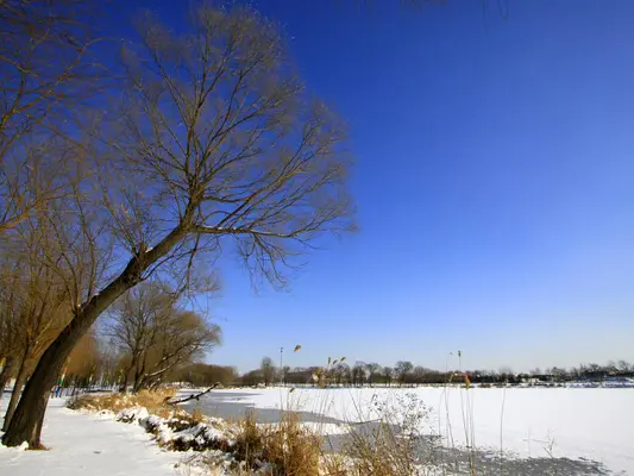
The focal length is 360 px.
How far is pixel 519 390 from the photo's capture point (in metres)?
65.0

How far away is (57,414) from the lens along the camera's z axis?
1091 centimetres

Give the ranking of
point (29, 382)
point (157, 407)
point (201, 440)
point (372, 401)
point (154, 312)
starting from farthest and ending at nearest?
point (154, 312) → point (157, 407) → point (201, 440) → point (29, 382) → point (372, 401)

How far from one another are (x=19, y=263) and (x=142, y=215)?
204cm

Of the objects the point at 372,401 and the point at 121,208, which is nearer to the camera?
the point at 372,401

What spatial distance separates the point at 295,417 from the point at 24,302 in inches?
307

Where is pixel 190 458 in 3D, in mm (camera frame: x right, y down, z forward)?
(-1915, 3345, 5519)

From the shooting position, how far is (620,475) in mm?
9615

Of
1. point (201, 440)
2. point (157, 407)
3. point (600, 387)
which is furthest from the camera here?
point (600, 387)

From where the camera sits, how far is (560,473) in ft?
32.5

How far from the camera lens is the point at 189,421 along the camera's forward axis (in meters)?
8.21

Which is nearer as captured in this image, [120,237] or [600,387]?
[120,237]

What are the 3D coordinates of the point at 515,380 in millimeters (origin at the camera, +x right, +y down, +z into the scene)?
(2381, 1703, 4385)

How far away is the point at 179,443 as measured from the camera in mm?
6578

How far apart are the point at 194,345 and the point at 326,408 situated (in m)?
24.1

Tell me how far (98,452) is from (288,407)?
2.98 meters

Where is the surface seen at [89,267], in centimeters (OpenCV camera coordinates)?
(-443, 56, 707)

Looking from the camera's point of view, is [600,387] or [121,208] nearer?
[121,208]

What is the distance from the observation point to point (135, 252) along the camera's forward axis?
602cm

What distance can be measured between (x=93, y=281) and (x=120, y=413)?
6.84 metres

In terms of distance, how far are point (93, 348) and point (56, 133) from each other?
3064 centimetres

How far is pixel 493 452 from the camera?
39.5 ft

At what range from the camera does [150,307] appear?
74.8 feet
